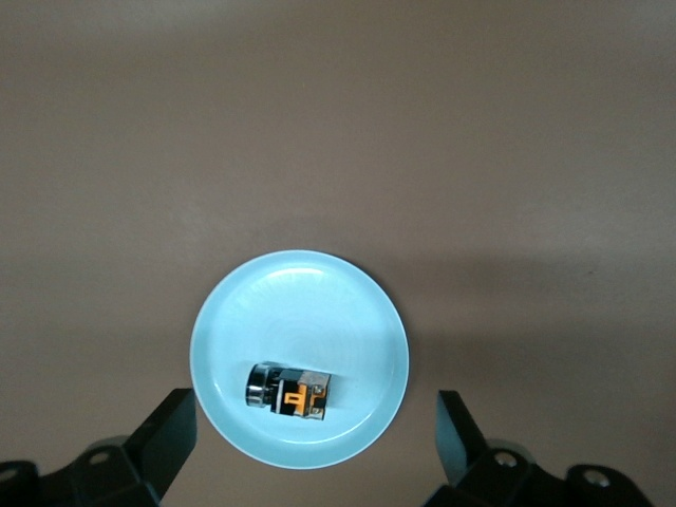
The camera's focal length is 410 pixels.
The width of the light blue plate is 18.8 cm.
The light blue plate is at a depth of 36.1 cm.
